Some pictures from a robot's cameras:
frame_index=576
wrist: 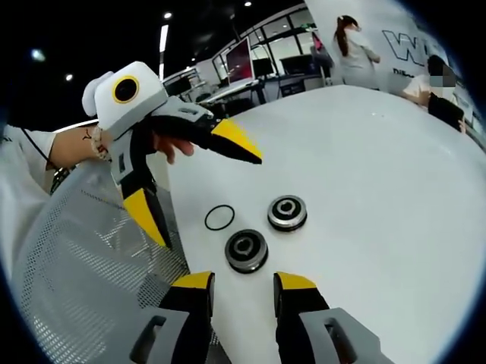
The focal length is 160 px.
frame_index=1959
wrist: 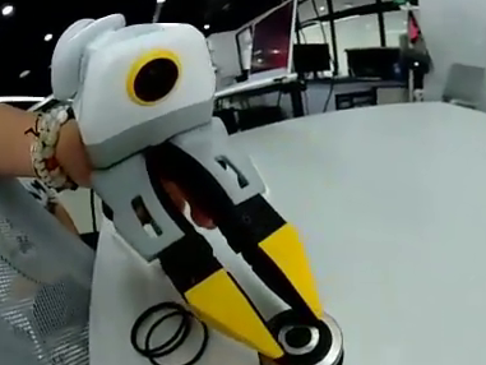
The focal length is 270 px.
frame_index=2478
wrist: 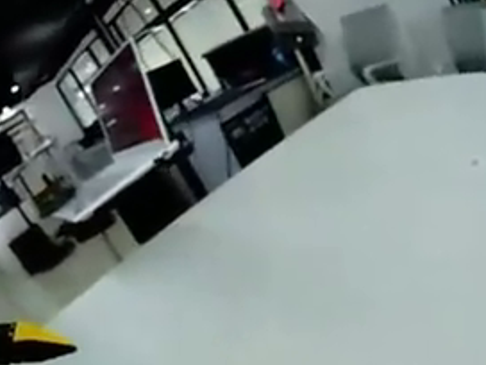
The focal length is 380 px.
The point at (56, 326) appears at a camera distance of 0.495 metres.
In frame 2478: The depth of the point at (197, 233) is 0.602 metres.
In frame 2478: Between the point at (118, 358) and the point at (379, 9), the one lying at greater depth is the point at (379, 9).
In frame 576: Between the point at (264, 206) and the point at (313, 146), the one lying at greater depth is the point at (313, 146).
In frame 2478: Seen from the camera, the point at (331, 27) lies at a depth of 2.377 metres.
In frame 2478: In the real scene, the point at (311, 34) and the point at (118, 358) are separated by 2.491 metres, point to point.
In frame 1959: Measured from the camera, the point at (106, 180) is 0.129 metres away.
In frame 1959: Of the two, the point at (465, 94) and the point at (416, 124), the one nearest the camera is the point at (416, 124).
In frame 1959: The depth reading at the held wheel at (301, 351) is 0.100 metres.
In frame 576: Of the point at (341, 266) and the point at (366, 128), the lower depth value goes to the point at (341, 266).
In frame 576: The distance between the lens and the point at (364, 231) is 0.132 metres.
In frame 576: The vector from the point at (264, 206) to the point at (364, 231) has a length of 0.125 metres.
